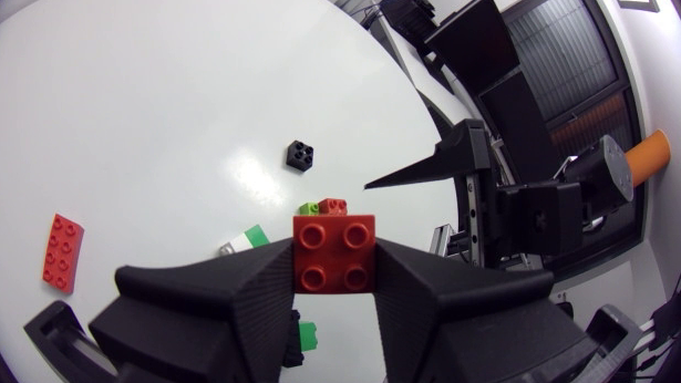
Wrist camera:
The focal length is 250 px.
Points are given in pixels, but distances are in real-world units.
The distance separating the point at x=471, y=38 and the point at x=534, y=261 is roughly 290.3cm.
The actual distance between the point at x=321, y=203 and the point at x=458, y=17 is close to 112.2cm.
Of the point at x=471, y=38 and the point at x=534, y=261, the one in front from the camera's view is the point at x=471, y=38.
